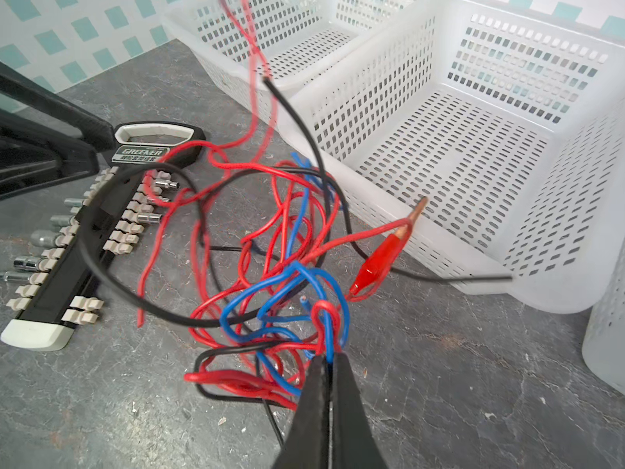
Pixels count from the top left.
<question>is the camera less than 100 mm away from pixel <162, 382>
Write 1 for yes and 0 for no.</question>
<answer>0</answer>
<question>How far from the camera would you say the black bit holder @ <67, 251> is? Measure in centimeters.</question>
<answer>approximately 29.4 cm</answer>
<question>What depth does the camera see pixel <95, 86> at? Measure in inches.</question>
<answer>approximately 18.6 in</answer>
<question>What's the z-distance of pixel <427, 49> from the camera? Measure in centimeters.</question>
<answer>approximately 34.6 cm</answer>
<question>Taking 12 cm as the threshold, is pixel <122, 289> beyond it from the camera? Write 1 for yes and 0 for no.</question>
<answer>1</answer>
